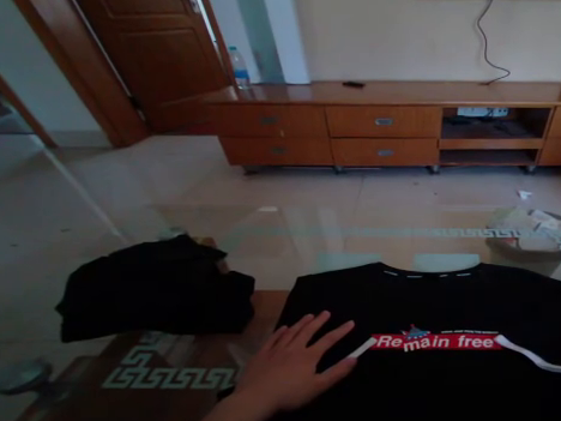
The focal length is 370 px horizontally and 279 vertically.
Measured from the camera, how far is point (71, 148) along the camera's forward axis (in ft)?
8.09

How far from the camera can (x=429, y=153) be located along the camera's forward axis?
59.93 inches

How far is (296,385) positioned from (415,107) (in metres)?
1.38

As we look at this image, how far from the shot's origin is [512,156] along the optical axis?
4.804 ft

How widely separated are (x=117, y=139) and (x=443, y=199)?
5.416 feet

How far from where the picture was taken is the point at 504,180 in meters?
1.43

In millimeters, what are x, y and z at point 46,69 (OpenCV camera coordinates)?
(-913, -776, 2116)

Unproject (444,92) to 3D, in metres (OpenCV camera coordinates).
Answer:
(0.736, -0.736, 1.647)

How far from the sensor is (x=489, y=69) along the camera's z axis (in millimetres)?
1499

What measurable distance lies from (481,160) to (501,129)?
0.21m

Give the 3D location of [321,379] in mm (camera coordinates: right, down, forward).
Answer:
(44, 262, 427)

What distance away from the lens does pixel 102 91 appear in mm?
2142

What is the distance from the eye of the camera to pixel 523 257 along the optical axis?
828 millimetres

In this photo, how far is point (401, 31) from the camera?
5.100 feet

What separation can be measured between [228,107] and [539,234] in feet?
4.59

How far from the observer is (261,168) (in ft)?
6.18
